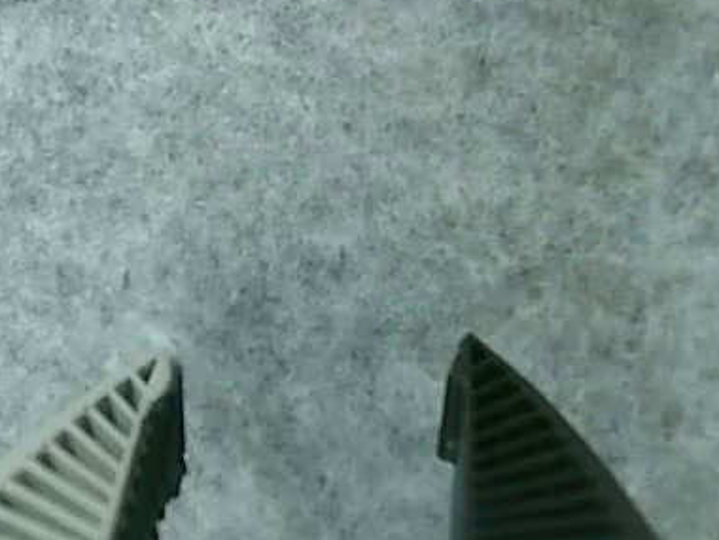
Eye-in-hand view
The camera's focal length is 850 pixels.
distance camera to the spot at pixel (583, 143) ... 172 mm
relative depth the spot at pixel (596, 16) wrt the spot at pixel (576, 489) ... 74 mm
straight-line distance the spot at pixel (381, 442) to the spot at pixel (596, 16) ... 94 mm
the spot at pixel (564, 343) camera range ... 167 mm
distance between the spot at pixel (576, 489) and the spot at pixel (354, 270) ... 72 mm
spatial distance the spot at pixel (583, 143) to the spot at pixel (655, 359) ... 44 mm
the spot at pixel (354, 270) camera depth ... 163 mm
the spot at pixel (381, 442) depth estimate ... 158 mm
